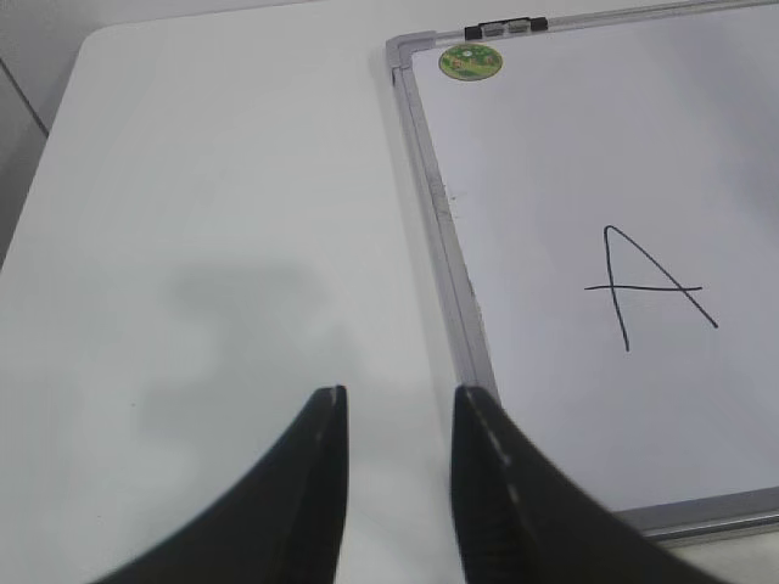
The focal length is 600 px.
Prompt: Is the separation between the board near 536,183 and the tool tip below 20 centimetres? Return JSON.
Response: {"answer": false}

